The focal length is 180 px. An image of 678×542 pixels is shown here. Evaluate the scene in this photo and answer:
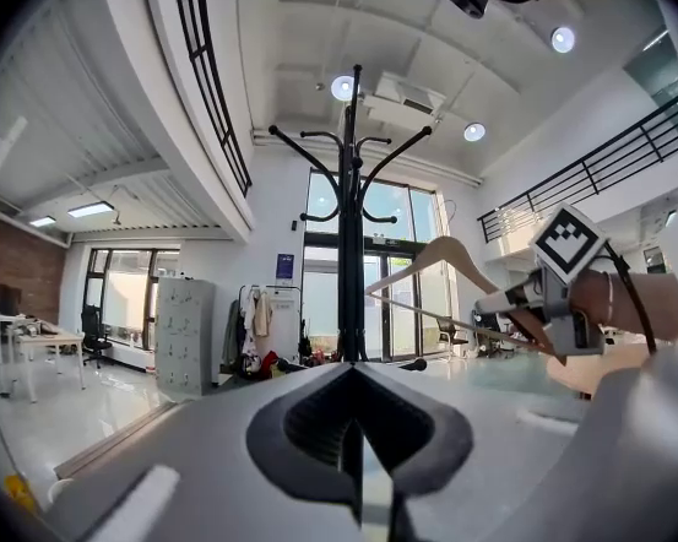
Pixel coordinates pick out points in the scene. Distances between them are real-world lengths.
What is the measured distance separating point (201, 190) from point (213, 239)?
1.60 metres

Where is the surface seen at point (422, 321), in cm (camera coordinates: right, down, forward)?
(178.1, 110.2, 368.0)

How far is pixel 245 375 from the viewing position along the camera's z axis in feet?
7.73

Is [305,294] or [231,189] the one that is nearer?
[231,189]

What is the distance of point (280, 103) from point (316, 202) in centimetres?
250.6

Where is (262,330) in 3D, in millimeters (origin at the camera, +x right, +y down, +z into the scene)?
(-1114, 868, 2554)

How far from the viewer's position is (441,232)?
4.09 meters

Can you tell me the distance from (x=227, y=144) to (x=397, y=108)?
3.07 m

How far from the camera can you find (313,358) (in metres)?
2.65

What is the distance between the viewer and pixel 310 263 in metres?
3.48

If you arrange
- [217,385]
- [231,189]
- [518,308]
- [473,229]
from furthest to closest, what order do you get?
[473,229] → [217,385] → [231,189] → [518,308]

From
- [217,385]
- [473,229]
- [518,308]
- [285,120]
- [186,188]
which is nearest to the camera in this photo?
[518,308]

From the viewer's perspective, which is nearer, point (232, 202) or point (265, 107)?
point (232, 202)

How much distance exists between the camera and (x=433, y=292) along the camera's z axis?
12.696ft

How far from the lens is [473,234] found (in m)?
4.01

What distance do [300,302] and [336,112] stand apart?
4222mm

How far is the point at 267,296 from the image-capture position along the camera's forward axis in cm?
280.2

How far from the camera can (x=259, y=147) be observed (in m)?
3.50

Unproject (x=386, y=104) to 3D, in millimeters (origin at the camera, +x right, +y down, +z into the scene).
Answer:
(864, -3146, 2719)

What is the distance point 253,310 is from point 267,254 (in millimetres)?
1019

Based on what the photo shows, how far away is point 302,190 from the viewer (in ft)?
11.58

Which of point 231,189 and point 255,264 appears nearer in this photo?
point 231,189

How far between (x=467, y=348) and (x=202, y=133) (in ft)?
17.75
